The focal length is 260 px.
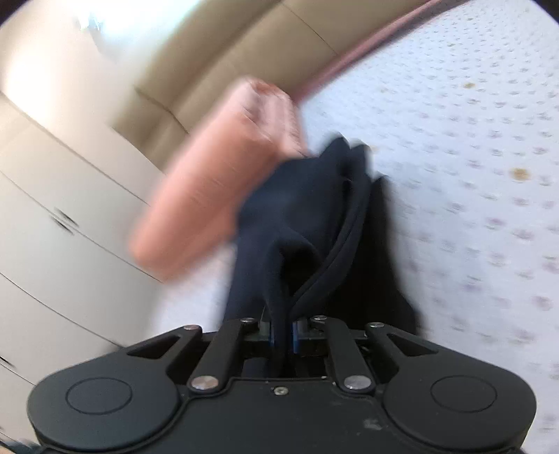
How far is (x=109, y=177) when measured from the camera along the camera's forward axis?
136.9 cm

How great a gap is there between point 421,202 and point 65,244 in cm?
149.1

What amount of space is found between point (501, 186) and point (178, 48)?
1.066 metres

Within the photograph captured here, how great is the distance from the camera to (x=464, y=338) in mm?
153

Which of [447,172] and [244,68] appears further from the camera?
[244,68]

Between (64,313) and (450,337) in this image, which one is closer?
(450,337)

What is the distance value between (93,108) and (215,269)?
1.340m

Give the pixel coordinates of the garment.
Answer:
(304, 195)

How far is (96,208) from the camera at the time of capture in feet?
4.025

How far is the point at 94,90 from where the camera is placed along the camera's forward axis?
93.3 centimetres

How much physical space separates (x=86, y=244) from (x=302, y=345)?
147.8cm

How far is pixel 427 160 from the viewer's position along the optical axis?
264 mm

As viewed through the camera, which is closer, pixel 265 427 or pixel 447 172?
pixel 265 427

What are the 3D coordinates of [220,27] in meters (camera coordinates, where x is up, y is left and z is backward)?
(0.792, 0.225, -0.683)

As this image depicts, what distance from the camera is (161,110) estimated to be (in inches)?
35.45

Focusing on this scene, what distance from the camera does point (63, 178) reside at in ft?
3.501

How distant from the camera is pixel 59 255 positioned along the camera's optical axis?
95.7cm

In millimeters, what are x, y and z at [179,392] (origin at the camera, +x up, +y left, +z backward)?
(-35, 24, -50)
